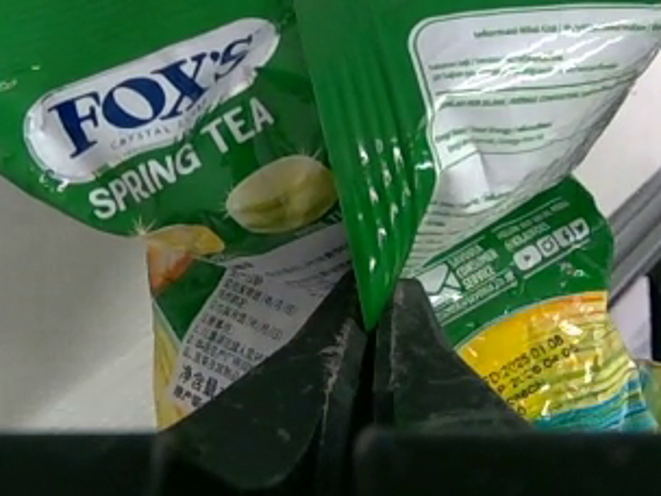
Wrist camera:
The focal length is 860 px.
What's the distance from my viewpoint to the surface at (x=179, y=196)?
About 133 mm.

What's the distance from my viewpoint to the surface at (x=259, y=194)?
About 131 mm.

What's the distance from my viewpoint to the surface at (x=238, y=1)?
About 133 mm.

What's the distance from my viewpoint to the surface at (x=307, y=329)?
About 115 mm.

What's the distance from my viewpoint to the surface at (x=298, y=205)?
About 131 mm.

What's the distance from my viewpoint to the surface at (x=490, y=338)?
About 153 mm.

